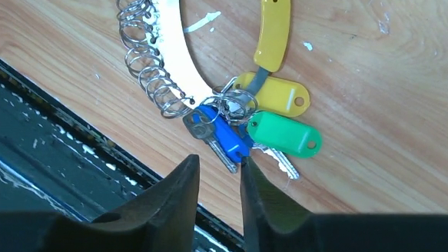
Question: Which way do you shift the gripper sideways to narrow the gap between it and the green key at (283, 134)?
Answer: right

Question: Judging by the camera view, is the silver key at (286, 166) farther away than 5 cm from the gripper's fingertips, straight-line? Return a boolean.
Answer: true

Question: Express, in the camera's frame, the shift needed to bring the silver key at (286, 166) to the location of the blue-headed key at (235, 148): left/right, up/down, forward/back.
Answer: left 3.4 cm; up 1.2 cm; back 0.2 cm

